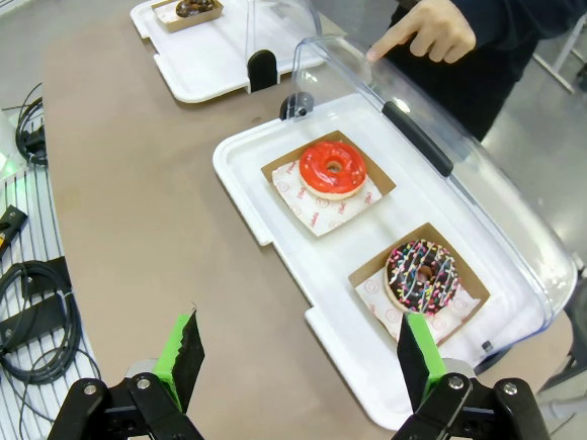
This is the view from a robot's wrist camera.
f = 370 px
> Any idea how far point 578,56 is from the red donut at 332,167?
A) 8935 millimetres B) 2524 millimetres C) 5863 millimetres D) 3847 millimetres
D
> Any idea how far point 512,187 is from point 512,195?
14 millimetres
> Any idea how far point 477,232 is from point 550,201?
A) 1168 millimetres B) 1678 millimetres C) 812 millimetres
B
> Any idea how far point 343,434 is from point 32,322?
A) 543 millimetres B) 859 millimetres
A
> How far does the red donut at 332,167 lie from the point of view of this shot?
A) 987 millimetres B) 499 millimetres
B
